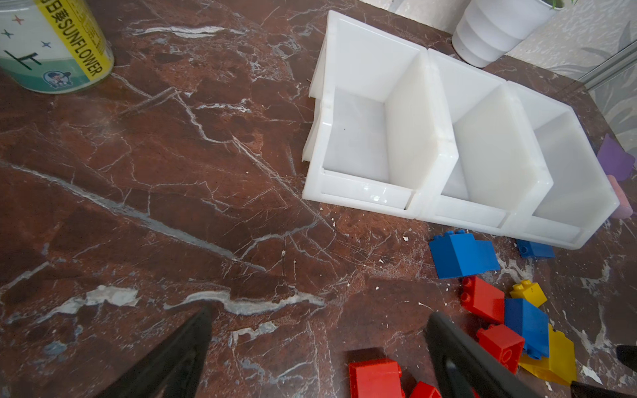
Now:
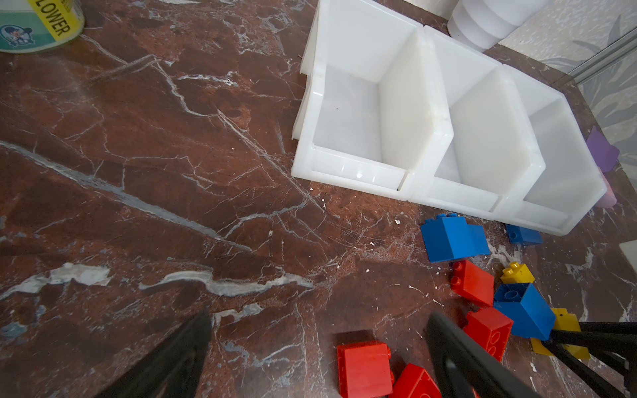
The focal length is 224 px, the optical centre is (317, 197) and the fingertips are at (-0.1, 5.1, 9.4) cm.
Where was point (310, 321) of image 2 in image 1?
[322, 339]
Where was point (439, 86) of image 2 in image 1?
[443, 108]
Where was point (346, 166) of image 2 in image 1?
[354, 188]
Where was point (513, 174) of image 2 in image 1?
[520, 191]
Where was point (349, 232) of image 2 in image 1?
[358, 250]
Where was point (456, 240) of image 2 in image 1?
[464, 257]
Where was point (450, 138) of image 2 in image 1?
[455, 159]
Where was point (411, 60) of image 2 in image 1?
[416, 82]
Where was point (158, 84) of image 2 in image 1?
[178, 114]
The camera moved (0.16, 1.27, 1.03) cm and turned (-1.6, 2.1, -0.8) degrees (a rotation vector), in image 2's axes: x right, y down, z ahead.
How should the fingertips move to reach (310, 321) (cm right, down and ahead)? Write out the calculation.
Match in image 1: (322, 339)
Lens distortion: small
Corrected for the turn = (322, 339) rotated by (1.6, -2.1, 0.8) degrees = (312, 330)
Shift in y = 330 - 321 = 9 px, too small to triangulate
Depth: about 18.4 cm
Right of the camera: about -0.6 cm
Down from the camera: about 9.5 cm
Offset = (right, down, depth) - fingertips = (-0.6, 9.5, 18.4) - (-0.1, 5.1, 9.4) = (-0.5, 4.4, 9.0) cm
If I closed now, would that point be between the fingertips? no
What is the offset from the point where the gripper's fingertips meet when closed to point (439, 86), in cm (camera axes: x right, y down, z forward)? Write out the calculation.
Match in image 1: (443, 108)
Lens distortion: small
Corrected for the turn = (443, 108) rotated by (1.6, -2.1, 0.8) degrees = (435, 104)
Shift in y = 104 - 86 = 18 px
Pixels from centre = 104 - 197 = -93 px
Depth = (focal length * move down - pixels from centre * move ahead) / shift = (224 * 1.27 - (-93) * 1.03) / 18 = (284.48 - (-95.79)) / 18 = 380.27 / 18 = 21.1 cm
Right of the camera: about 11.5 cm
Down from the camera: about -9.8 cm
Offset = (right, down, depth) - fingertips = (11.5, -9.8, 21.1) - (-0.1, 5.1, 9.4) = (11.6, -14.9, 11.7) cm
If I closed now, would that point be between the fingertips? no
